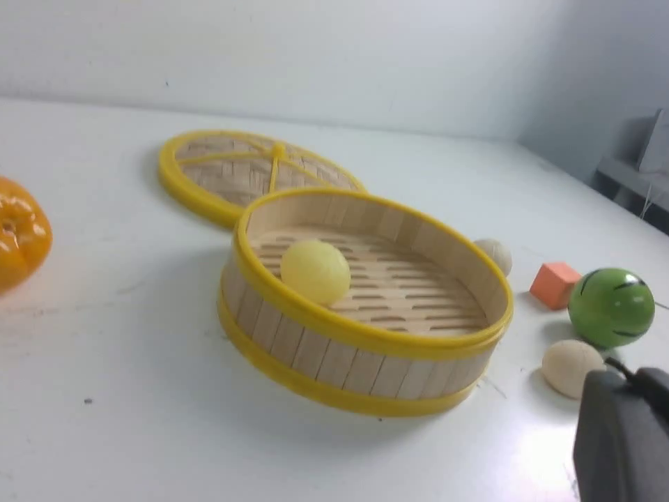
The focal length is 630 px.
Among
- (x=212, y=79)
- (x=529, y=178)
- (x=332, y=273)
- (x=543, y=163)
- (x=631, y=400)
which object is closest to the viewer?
(x=631, y=400)

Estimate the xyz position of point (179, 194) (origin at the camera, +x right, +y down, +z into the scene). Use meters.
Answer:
(-0.142, -0.052, 0.594)

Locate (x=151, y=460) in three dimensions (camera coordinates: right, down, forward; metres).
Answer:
(-0.097, 0.112, 0.344)

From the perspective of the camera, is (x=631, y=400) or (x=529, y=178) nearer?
(x=631, y=400)

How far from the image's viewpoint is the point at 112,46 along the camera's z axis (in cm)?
72.2

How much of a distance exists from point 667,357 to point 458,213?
0.965 feet

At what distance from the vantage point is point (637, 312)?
0.55 metres

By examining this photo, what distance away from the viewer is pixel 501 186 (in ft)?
3.07

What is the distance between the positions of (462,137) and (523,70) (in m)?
0.15

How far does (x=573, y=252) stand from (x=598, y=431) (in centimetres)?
73.6

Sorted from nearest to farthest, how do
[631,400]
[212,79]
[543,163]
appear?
[631,400], [212,79], [543,163]

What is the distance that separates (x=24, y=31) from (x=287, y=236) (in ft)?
1.21

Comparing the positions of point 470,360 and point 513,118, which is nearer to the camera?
point 470,360

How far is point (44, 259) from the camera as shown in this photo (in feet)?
1.39

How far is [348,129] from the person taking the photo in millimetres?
961

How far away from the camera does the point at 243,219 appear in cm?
47.5

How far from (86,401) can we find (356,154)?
1.879 feet

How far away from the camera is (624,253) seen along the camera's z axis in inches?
33.23

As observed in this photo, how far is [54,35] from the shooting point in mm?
686

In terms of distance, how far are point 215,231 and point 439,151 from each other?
52.6 centimetres

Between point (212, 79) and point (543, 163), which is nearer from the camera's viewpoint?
point (212, 79)

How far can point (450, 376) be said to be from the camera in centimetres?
42.5

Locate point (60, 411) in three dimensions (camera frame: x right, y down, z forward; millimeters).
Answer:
(-149, 88, 357)
